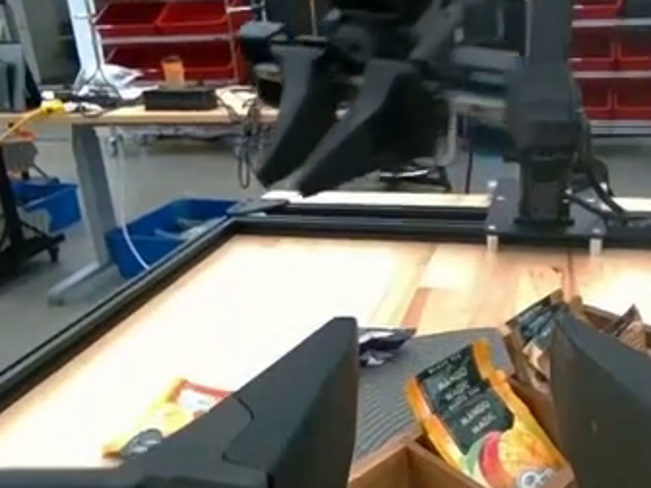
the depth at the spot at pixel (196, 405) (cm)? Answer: 44.1 cm
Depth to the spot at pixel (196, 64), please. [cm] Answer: 444.8 cm
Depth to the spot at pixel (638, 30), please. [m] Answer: 3.601 m
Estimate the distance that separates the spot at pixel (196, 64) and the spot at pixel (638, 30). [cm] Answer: 290.6 cm
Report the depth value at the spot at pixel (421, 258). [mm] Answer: 652 mm
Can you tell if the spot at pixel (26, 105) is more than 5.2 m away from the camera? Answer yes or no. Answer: no
